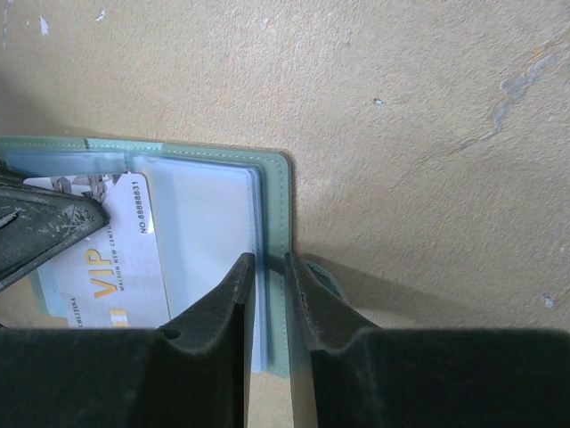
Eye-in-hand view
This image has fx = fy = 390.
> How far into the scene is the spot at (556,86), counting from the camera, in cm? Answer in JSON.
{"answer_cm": 9.9}
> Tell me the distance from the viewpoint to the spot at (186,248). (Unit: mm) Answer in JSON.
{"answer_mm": 167}
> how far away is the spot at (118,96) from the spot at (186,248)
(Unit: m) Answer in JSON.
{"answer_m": 0.071}
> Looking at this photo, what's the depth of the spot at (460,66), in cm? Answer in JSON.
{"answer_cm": 10.7}
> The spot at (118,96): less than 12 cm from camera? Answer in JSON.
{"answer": false}
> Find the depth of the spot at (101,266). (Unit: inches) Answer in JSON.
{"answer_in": 7.4}
